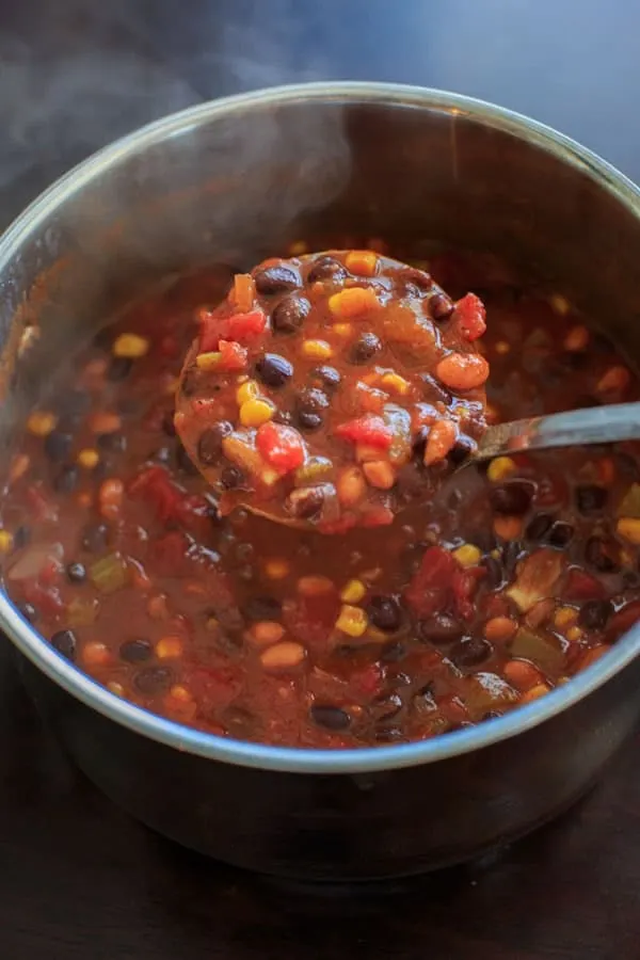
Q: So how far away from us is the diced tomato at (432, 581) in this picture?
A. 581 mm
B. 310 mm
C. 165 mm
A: A.
